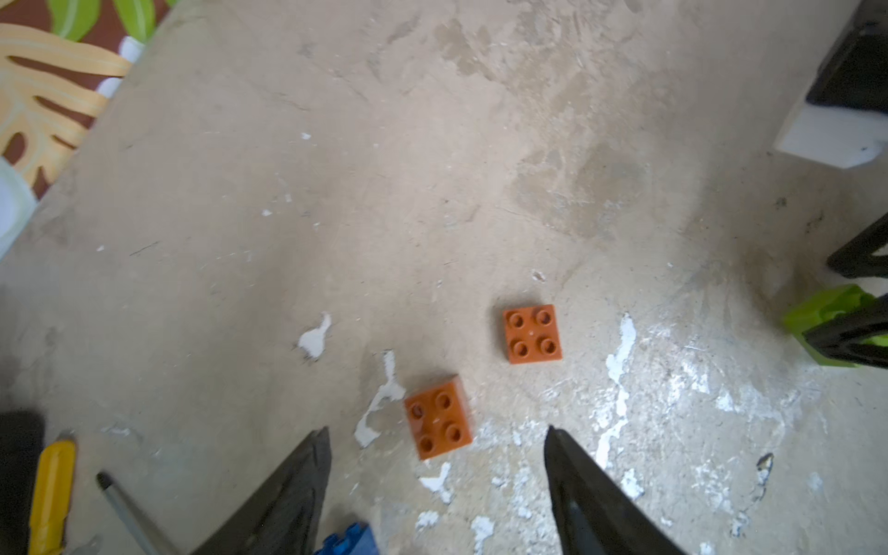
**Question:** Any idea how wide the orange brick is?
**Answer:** Around 3.3 centimeters, I'd say.

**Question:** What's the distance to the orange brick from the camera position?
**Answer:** It's about 17.2 centimeters away.

